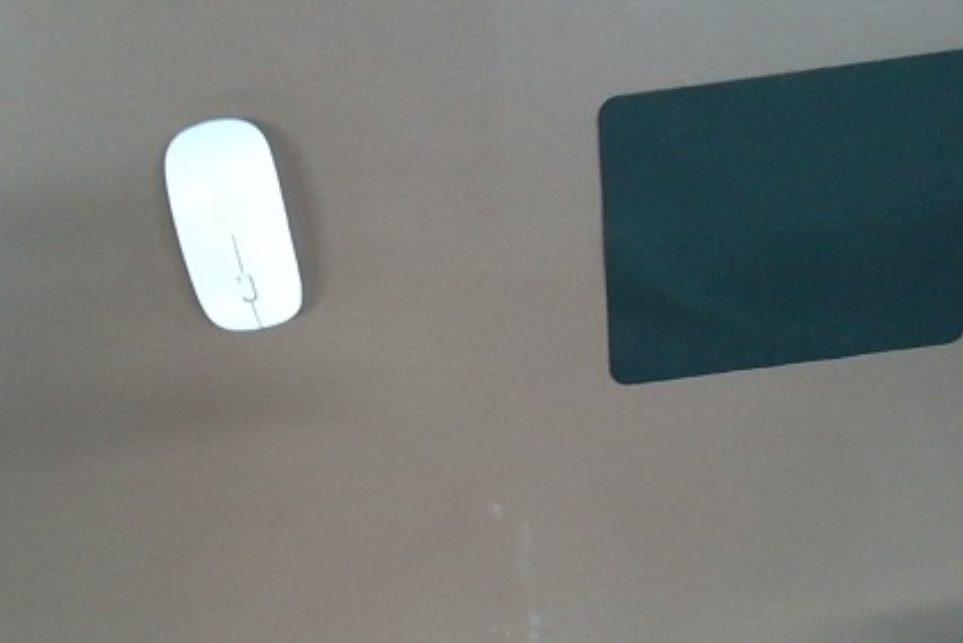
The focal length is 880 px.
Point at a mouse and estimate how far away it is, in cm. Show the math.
Location: (221, 178)
Endpoints: (207, 120), (256, 328)
Span in pixels = √((256 − 207)² + (328 − 120)²) = 214 px
Real span ≈ 11.3 cm
Depth = focal length × real span / span in pixels = 880 × 11.3 / 214 = 46.5 cm
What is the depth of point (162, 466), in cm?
52.2
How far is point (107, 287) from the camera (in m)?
0.483
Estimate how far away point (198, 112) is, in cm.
45.1
